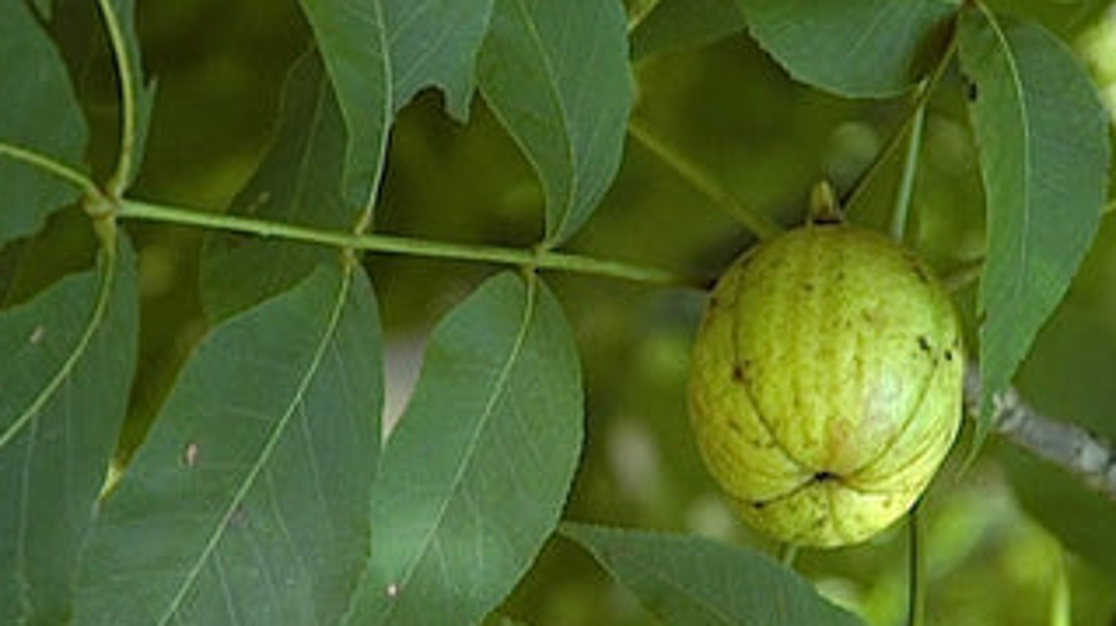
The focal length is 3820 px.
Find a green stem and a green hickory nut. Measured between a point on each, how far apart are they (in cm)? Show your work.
Green stem: at (390, 243), depth: about 45.3 cm
Green hickory nut: at (827, 382), depth: about 45.9 cm
Offset across the image: about 5.5 cm
Depth offset = 45.9 - 45.3 = 0.6 cm
Distance = sqrt(offset across the image^2 + depth offset^2) = sqrt(5.5^2 + 0.6^2) = 5.5 cm
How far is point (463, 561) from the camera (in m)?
0.45
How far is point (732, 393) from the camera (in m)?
0.47
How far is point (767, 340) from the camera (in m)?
0.46
